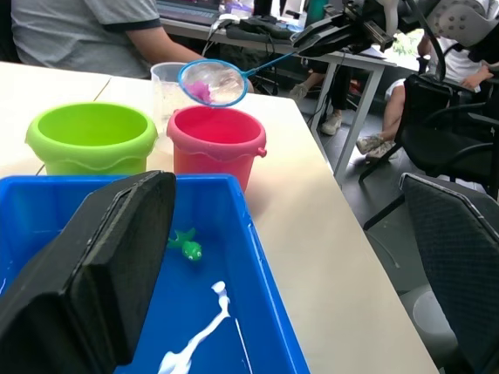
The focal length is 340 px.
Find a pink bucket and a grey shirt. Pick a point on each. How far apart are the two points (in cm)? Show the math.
Pink bucket: pixel (206, 146), depth ~ 34.9 cm
Grey shirt: pixel (76, 3), depth ~ 84.1 cm
Gap across the image ~ 56.7 cm
Depth gap = 84.1 - 34.9 = 49.2 cm
Straight-line distance = sqrt(gap across the image**2 + depth gap**2) = sqrt(56.7**2 + 49.2**2) = 75.1 cm
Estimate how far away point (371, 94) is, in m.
1.453
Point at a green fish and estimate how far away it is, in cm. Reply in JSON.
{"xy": [190, 248], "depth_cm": 31.1}
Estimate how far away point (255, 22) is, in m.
1.200
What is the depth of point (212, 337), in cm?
25.3
